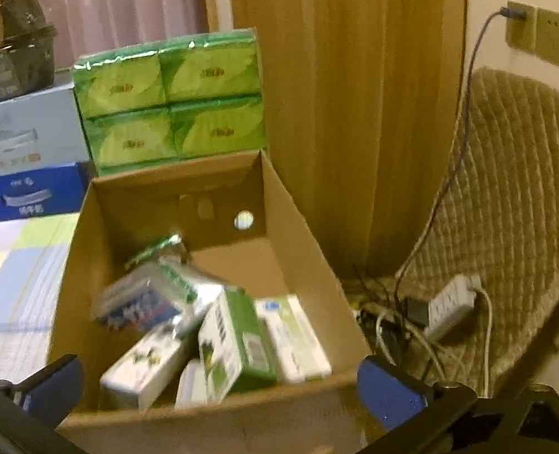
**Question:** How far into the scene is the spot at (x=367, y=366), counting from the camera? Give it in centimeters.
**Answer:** It's roughly 11.5cm from the lens.

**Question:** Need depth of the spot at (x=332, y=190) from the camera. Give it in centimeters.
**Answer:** The spot at (x=332, y=190) sits about 94.3cm away.

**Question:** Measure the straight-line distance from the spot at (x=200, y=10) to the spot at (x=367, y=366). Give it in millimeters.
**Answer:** I get 1520mm.

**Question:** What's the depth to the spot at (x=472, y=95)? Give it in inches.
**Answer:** Depth: 28.5in.

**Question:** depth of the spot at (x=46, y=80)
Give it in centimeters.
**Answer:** Somewhere near 55.5cm.

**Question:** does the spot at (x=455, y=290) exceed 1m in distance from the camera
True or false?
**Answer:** False.

